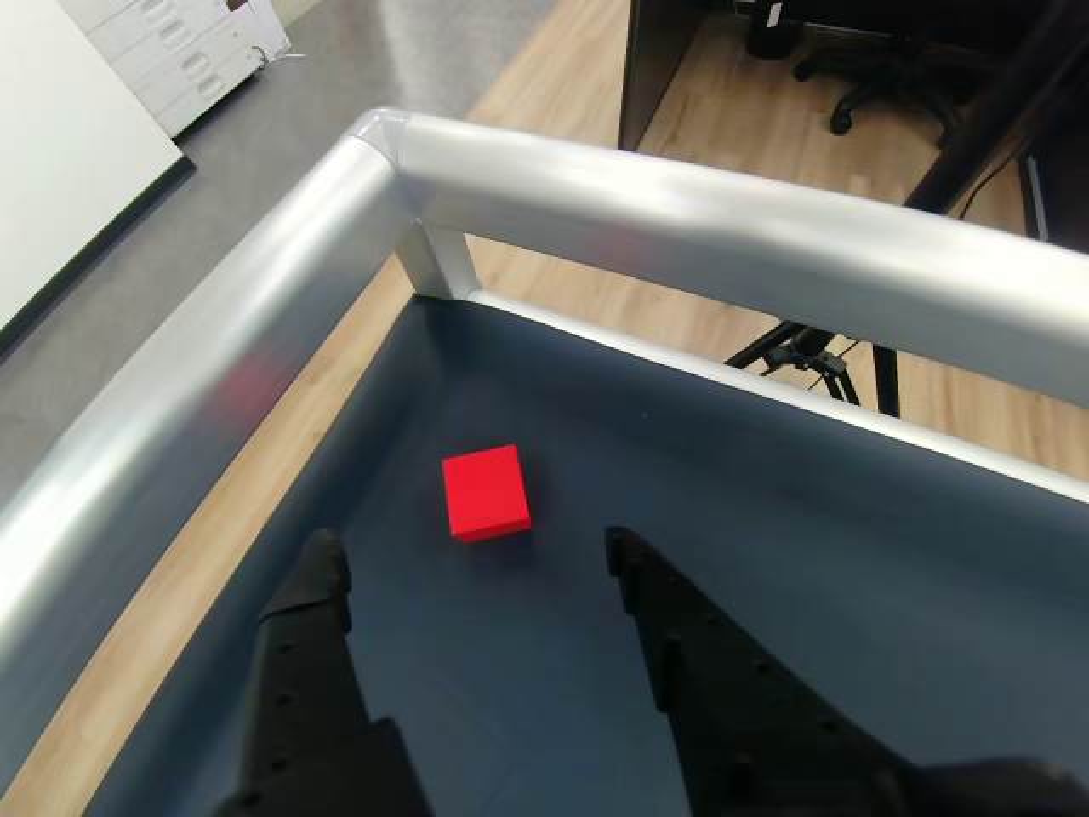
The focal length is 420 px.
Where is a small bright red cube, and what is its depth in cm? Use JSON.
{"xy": [484, 494], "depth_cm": 15.9}
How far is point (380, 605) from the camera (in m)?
0.172
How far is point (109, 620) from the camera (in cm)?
11.5
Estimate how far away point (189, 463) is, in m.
0.123
